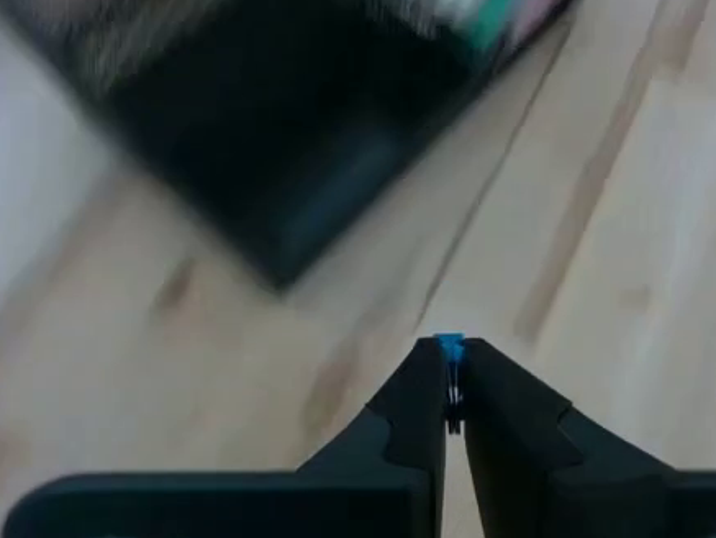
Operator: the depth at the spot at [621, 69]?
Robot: Approx. 26.1 cm
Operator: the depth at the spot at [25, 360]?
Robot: Approx. 19.9 cm
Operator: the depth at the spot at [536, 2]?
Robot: Approx. 22.3 cm
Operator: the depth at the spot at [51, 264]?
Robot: Approx. 20.9 cm
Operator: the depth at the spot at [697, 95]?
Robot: Approx. 26.1 cm
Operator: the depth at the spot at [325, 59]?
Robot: Approx. 22.7 cm
